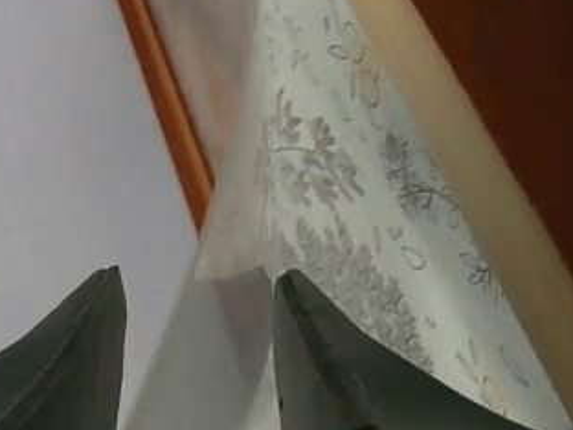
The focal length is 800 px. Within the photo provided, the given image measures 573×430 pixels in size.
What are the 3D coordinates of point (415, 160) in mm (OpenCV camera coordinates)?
(23, -10, 148)

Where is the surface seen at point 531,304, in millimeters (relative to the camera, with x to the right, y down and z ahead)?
(24, 9, 81)

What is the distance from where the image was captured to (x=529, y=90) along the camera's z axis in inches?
3.14

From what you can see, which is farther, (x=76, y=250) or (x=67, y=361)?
(x=76, y=250)

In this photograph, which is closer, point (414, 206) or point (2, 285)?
point (414, 206)

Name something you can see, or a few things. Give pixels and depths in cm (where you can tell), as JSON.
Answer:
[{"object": "frame rail", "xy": [555, 72], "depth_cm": 8.0}, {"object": "clear pane", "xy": [226, 109]}]

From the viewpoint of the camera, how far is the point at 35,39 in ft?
1.661

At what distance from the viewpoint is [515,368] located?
136 millimetres

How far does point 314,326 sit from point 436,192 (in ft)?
0.146

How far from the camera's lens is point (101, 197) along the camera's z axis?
0.544m

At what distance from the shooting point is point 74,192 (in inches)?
21.18

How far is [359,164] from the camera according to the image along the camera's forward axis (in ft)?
0.593

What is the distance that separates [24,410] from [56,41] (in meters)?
0.468

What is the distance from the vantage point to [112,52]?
521 millimetres

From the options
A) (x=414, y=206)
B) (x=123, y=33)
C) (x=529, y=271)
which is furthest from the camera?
(x=123, y=33)

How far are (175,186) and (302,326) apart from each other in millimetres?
453

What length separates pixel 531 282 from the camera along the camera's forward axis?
79mm

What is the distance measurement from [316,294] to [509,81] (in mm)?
56
